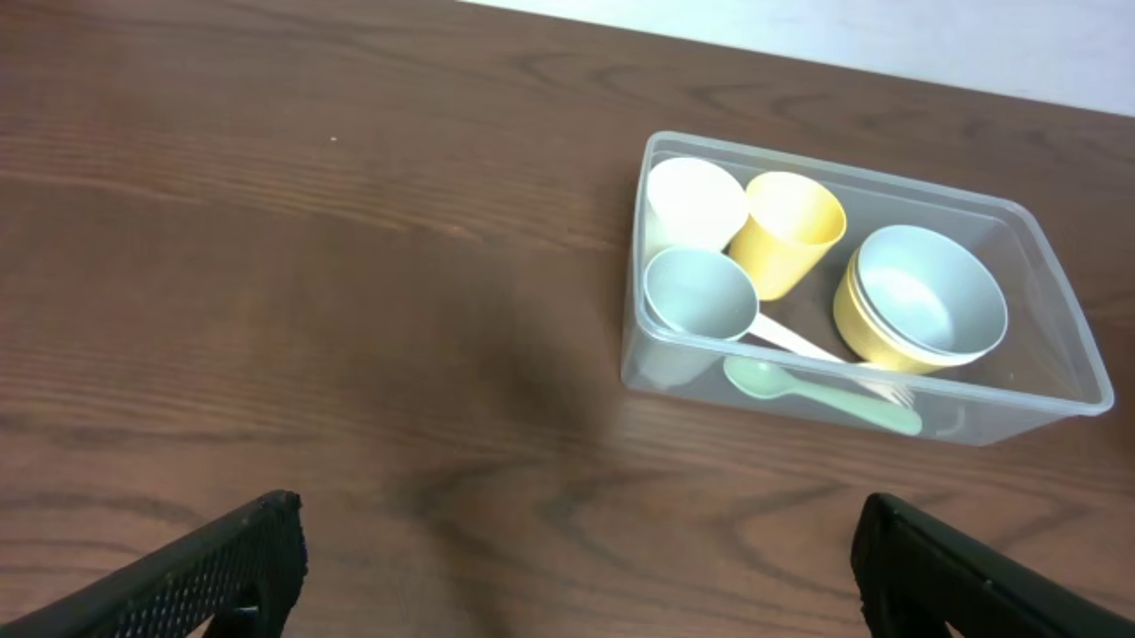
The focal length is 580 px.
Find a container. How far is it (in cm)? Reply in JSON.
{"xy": [960, 399], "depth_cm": 36.7}
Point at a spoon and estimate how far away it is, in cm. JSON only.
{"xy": [767, 381], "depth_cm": 38.3}
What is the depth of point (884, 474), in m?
0.423
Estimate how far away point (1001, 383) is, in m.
0.439
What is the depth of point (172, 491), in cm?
34.7
